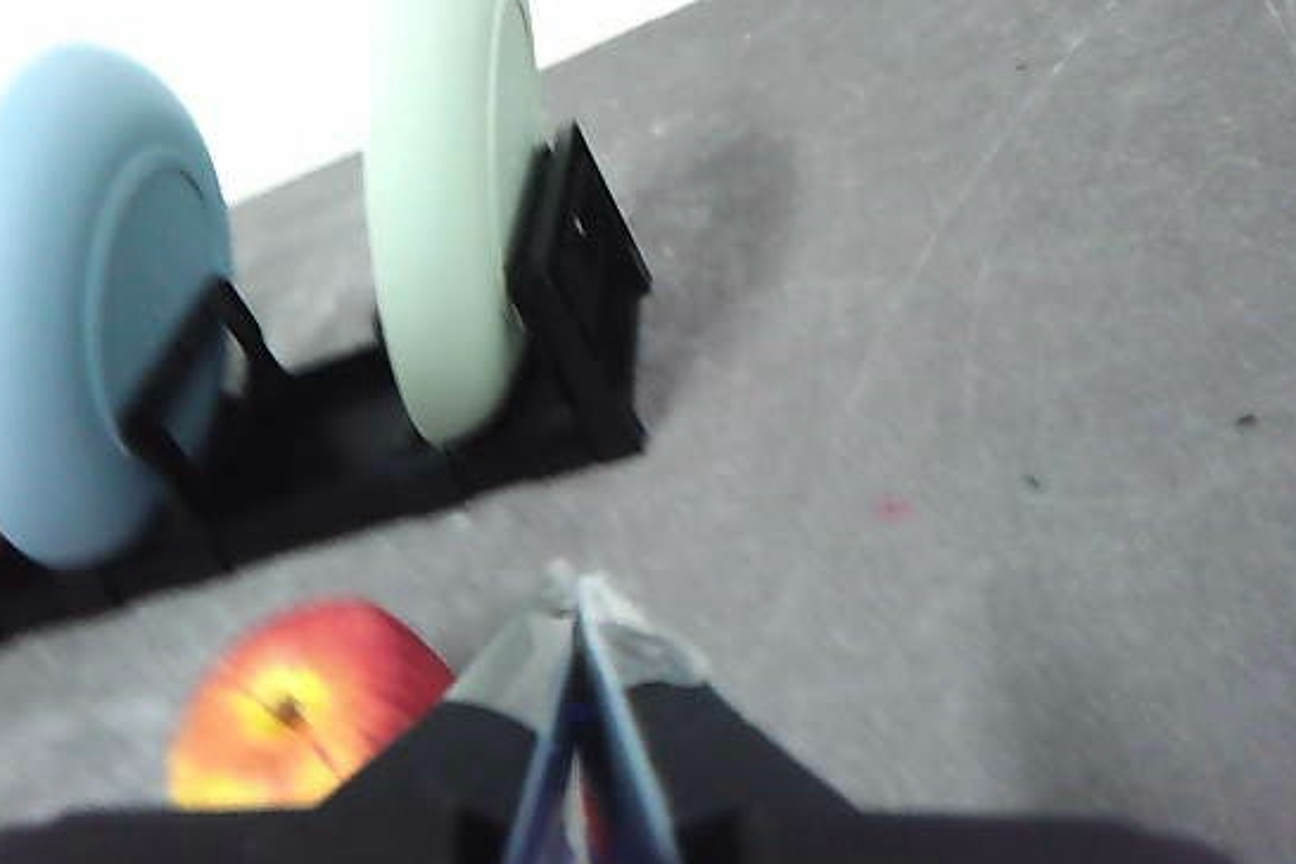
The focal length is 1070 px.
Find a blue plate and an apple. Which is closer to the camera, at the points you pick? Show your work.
Blue plate: pixel (89, 226), depth ≈ 35.8 cm
Apple: pixel (309, 696), depth ≈ 25.5 cm
Depths: 25.5 < 35.8
Closer to the camera: apple
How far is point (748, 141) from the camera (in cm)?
52.7
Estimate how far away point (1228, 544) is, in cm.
24.8
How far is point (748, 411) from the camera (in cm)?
36.4
